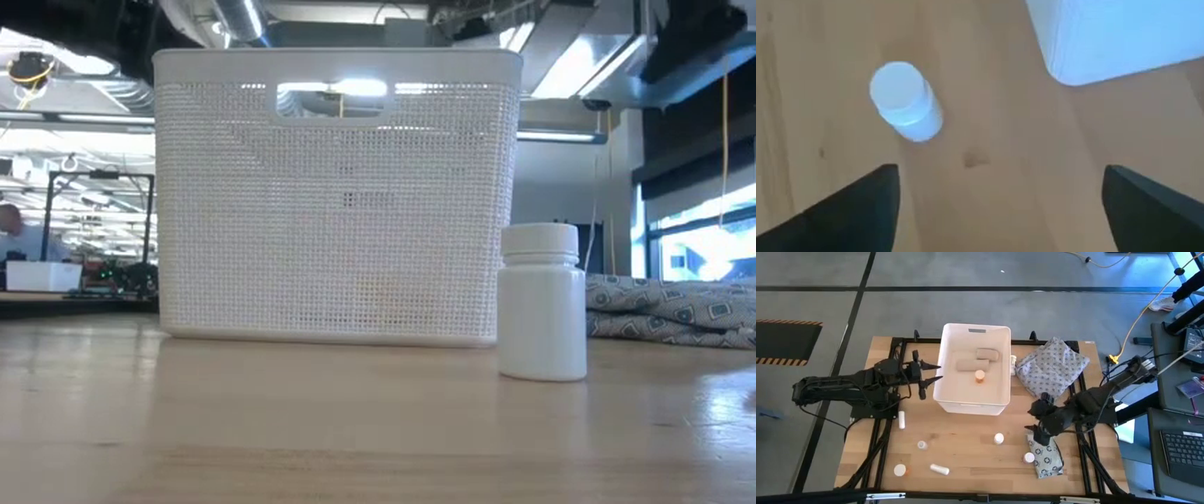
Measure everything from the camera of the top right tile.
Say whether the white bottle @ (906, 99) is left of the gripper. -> Yes
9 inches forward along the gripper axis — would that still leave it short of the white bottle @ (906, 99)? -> No
